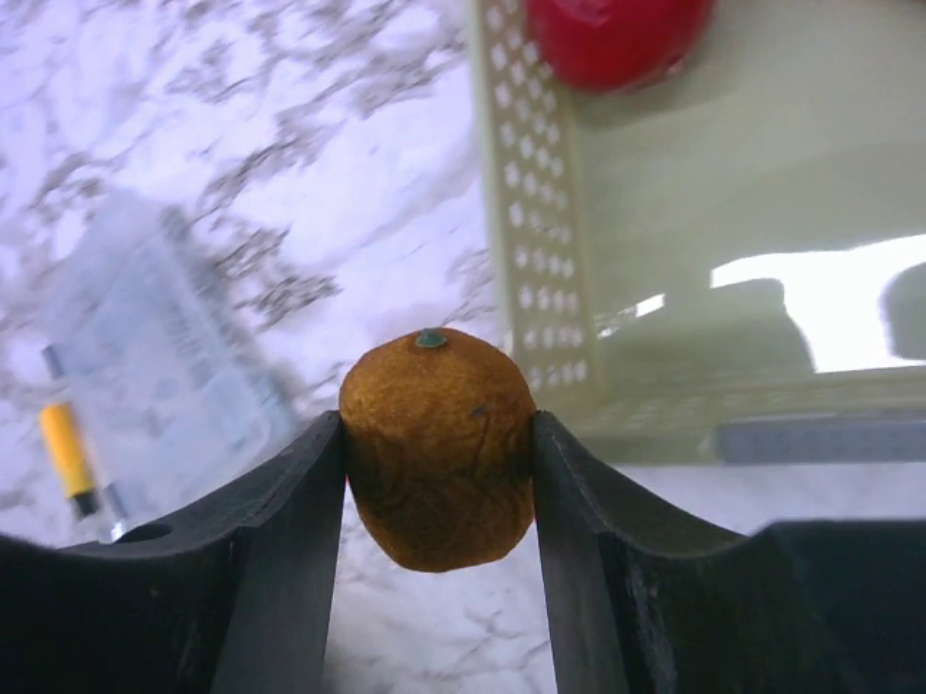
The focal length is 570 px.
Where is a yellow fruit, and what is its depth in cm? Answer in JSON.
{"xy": [439, 408], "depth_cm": 12.6}
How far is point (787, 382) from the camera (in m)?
0.227
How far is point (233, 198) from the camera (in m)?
0.374
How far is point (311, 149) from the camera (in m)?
0.342
